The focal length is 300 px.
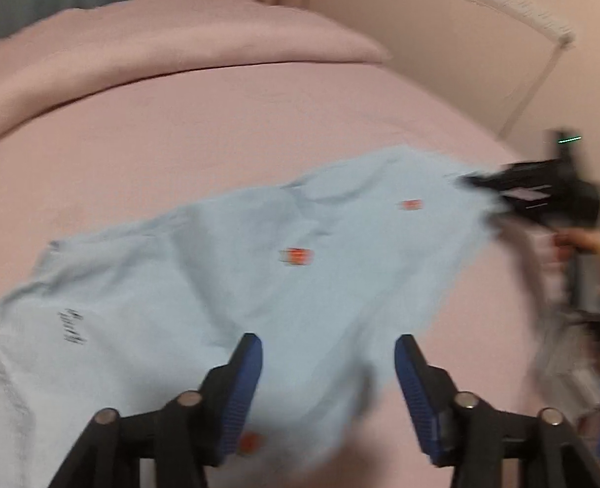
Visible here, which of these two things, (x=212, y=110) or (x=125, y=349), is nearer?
(x=125, y=349)

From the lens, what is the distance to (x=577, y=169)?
0.203 m

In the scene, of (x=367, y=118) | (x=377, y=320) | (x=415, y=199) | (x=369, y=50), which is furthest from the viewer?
(x=369, y=50)

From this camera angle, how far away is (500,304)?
23.3 centimetres

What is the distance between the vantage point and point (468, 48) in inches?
30.98

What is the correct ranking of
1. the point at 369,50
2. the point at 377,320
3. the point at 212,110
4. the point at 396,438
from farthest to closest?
the point at 369,50, the point at 212,110, the point at 377,320, the point at 396,438

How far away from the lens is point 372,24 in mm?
1039

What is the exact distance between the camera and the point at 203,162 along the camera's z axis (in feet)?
0.954

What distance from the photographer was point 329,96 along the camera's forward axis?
1.537ft

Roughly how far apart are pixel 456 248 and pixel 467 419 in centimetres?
24.0

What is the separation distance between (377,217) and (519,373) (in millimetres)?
194

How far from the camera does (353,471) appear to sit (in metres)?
0.134

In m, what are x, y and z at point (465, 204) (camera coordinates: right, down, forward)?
(0.195, -0.050, 0.320)

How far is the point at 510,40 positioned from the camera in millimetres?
650

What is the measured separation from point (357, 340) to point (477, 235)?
0.197 metres

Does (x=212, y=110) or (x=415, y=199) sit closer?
(x=415, y=199)

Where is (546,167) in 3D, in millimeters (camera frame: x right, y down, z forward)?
(234, -80, 214)

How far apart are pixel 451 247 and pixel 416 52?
106.5 cm

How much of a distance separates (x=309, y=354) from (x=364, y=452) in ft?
0.234

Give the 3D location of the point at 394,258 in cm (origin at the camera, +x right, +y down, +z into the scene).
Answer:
(8.0, 1.2, 24.9)

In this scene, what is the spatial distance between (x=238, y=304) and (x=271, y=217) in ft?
0.285

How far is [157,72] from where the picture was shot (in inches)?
16.70

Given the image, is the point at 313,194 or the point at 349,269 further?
the point at 313,194
